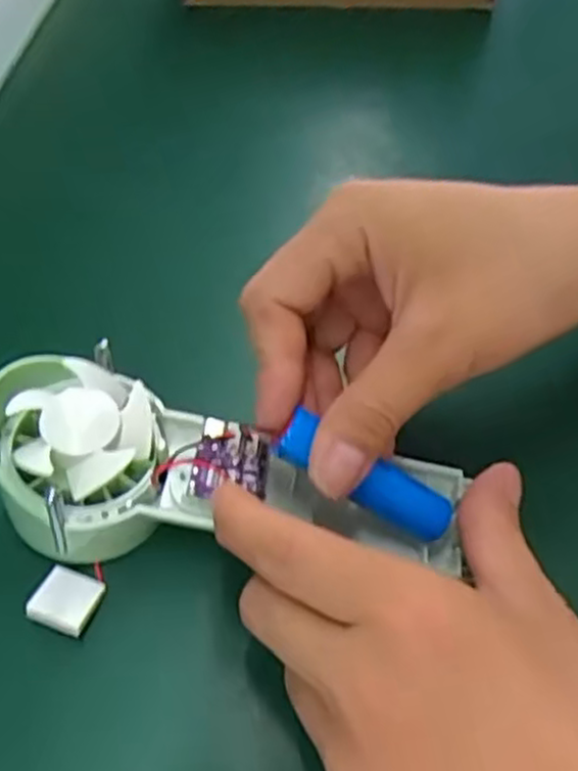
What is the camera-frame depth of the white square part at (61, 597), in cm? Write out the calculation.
Opposite edges: (100, 574), (67, 636)
Actual size across the line of sight ≈ 2.4 cm
Size in pixels = √((100 − 67)² + (636 − 574)²) = 70 px
Focal length ≈ 770 px
Distance from the camera = focal length × actual size / size in pixels = 770 × 2.4 / 70 = 26.4 cm
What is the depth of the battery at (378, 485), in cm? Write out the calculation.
Opposite edges: (285, 427), (448, 529)
Actual size across the line of sight ≈ 6.4 cm
Size in pixels = √((448 − 285)² + (529 − 427)²) = 192 px
Distance from the camera = focal length × actual size / size in pixels = 770 × 6.4 / 192 = 25.7 cm
